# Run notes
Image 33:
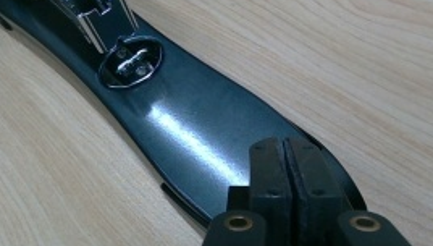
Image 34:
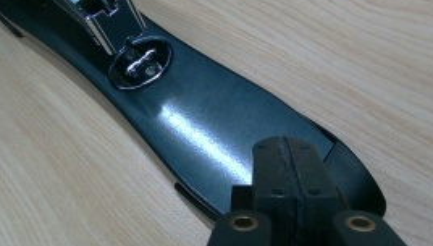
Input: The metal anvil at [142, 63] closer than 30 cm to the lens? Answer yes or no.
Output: yes
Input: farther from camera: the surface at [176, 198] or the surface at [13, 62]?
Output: the surface at [13, 62]
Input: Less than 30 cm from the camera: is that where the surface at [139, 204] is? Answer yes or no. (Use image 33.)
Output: yes
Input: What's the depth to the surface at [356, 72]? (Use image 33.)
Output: 15.0 cm
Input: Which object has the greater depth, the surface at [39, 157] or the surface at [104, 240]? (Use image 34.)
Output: the surface at [39, 157]
